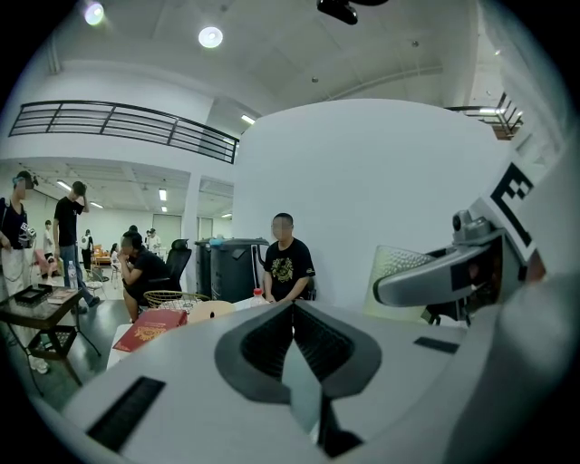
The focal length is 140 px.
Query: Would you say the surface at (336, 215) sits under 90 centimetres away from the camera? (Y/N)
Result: N
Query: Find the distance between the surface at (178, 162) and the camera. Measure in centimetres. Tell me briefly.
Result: The surface at (178, 162) is at a depth of 206.6 centimetres.
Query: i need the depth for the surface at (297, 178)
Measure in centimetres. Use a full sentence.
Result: The camera is separated from the surface at (297, 178) by 167.3 centimetres.
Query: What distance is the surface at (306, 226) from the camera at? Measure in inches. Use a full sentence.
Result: The distance from the camera to the surface at (306, 226) is 60.8 inches.
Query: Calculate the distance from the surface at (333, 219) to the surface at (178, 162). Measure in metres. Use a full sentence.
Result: The vector from the surface at (333, 219) to the surface at (178, 162) has a length of 2.987 metres.
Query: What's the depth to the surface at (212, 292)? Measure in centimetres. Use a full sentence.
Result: Relative to the camera, the surface at (212, 292) sits at a depth of 143.9 centimetres.
